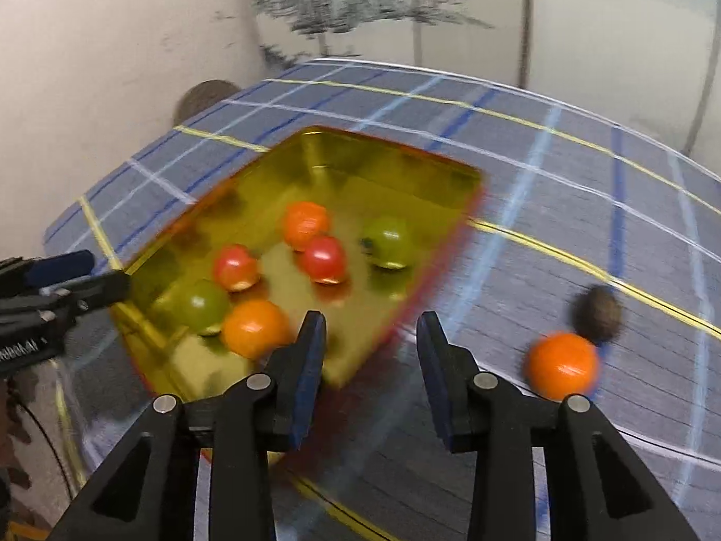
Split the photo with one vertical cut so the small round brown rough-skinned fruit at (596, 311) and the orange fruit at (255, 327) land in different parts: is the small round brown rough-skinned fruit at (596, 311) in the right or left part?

Right.

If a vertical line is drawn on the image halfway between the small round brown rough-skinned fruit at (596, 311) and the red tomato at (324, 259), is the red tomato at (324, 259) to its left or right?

Left.

